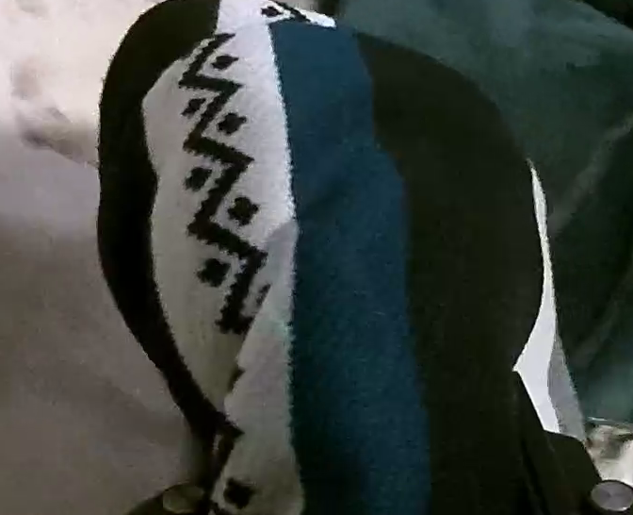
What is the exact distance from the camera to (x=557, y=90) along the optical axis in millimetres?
525

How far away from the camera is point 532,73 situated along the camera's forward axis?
1.696 feet

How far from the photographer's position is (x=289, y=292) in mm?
72

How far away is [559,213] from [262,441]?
0.509 meters

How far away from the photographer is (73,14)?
351mm

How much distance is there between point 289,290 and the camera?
7.2 cm

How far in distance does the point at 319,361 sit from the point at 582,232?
54.2 centimetres

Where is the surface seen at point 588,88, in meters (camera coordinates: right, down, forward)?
(0.285, -0.179, 0.536)

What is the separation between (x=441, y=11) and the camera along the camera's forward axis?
0.475m

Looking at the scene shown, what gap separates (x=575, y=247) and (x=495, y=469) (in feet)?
1.721

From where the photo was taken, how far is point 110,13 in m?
0.374

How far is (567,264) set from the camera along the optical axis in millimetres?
539

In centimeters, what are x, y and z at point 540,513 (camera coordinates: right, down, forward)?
(3.1, 3.8, 7.2)

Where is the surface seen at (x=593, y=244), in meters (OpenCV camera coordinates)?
(0.292, -0.012, 0.552)

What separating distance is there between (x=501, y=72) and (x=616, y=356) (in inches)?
14.11

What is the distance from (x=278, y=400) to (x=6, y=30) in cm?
35.2

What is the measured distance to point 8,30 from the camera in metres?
0.312
